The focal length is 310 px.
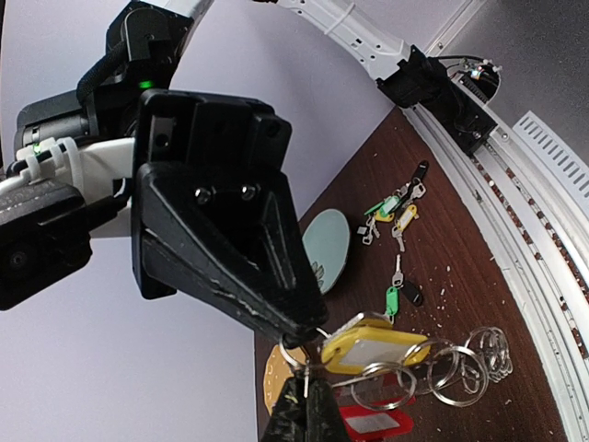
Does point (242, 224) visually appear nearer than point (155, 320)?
Yes

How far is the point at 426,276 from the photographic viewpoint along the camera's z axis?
426 mm

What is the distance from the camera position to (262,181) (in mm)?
132

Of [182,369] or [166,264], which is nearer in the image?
[166,264]

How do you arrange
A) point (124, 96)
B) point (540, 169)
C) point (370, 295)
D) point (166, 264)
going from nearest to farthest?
1. point (166, 264)
2. point (124, 96)
3. point (540, 169)
4. point (370, 295)

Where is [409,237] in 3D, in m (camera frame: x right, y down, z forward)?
(0.170, 0.011, 0.482)

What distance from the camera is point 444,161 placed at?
45.7cm

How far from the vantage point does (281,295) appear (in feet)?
0.32

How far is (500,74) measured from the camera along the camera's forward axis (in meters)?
0.38

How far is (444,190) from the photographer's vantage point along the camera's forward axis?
0.44 metres

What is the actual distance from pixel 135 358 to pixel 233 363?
0.27 meters

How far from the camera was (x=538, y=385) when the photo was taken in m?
0.23

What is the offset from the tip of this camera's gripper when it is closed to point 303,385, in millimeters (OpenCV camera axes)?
(-1, -6, -9)

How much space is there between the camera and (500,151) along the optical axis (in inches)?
14.32

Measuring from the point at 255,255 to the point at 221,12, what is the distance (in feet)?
1.83

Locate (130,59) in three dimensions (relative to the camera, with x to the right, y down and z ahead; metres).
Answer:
(-0.110, -0.108, 0.155)

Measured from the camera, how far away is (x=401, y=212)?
51.2 centimetres

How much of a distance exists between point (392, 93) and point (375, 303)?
0.33 metres

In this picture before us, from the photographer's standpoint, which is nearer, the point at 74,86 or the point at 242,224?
the point at 242,224

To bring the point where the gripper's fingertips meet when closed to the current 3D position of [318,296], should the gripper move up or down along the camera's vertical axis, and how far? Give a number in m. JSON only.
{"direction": "up", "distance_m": 0.030}

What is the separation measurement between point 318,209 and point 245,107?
66.1 centimetres

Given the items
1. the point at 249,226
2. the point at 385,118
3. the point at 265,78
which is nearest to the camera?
the point at 249,226

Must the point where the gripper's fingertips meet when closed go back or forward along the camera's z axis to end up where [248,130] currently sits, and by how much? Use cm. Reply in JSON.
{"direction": "forward", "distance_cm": 3.9}

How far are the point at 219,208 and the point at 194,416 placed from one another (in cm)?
74.4

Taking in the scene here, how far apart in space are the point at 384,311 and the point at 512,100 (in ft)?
1.27

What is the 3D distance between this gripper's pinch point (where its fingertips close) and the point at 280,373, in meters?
0.64

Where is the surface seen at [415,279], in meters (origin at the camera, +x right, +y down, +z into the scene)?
(0.169, 0.075, 0.443)
